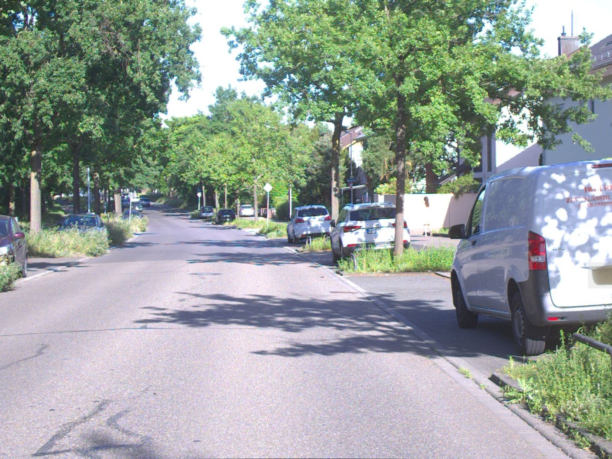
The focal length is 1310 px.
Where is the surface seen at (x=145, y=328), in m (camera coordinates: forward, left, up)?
(16.47, 2.02, -1.23)

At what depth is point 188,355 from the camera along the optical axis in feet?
43.8

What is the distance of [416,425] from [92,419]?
2.31 meters

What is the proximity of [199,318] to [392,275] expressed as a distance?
428 inches

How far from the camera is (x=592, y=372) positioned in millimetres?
9532

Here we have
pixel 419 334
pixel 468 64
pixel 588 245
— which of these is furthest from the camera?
pixel 468 64

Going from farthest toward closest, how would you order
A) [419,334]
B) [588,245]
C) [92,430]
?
[419,334] → [588,245] → [92,430]

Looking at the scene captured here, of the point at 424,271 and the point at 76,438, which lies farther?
the point at 424,271

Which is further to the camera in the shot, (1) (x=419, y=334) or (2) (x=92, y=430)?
(1) (x=419, y=334)

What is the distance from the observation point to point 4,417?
9.54 m

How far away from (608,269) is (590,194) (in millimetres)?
731

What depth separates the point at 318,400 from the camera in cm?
1036

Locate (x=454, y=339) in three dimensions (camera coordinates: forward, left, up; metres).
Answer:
(15.16, -1.72, -1.27)

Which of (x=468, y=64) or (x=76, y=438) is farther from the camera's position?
(x=468, y=64)

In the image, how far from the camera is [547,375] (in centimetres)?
1087

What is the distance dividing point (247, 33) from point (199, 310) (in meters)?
26.4

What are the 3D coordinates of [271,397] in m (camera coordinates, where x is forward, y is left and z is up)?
(10.44, 0.27, -1.33)

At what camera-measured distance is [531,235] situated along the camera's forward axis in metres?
12.8

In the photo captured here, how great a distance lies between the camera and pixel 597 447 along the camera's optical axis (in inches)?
318

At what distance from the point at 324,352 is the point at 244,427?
192 inches

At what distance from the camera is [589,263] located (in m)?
12.4

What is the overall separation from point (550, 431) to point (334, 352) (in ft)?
17.1

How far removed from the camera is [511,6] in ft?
98.5
